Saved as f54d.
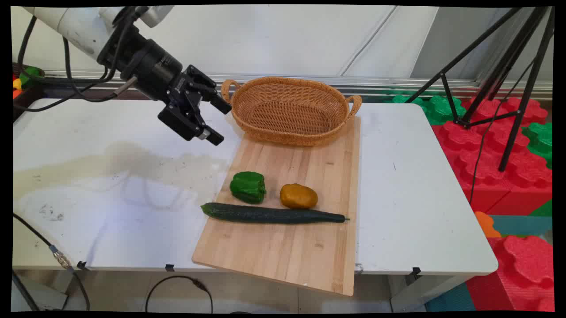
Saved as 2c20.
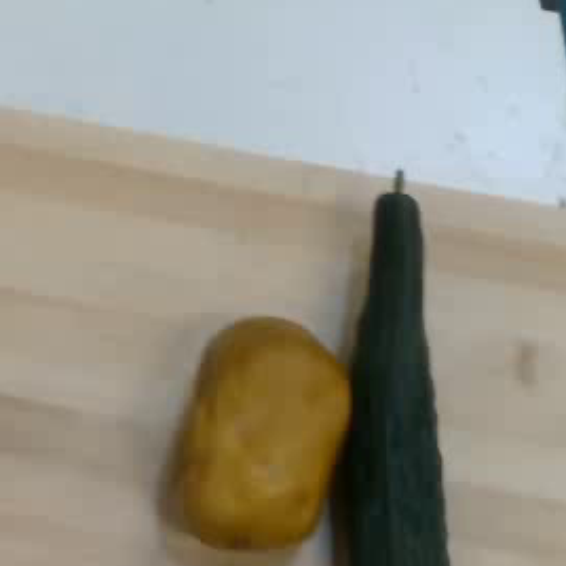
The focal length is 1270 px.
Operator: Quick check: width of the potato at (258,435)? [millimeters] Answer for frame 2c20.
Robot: About 56 mm.
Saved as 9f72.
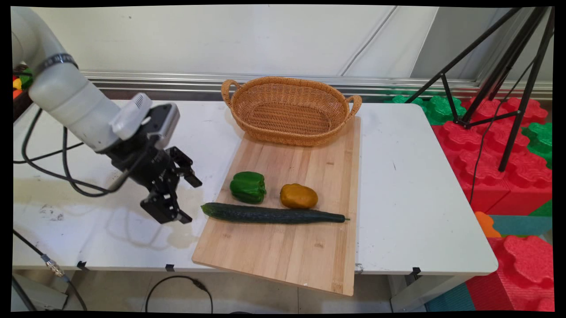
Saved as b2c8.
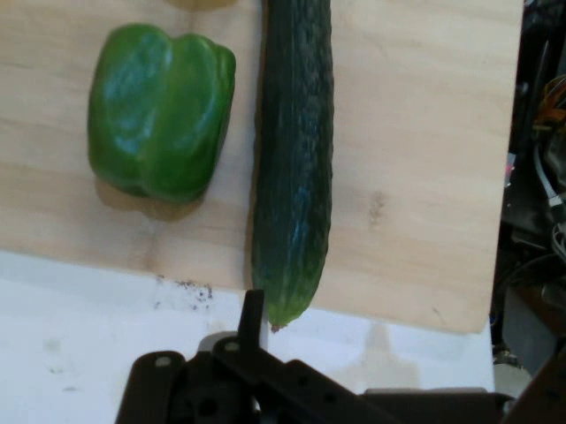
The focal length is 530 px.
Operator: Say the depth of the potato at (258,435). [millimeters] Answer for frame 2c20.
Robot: About 437 mm.
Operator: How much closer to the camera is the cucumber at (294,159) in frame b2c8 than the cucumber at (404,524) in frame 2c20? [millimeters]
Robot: 187 mm.
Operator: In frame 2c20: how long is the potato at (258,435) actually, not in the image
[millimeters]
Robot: About 88 mm.
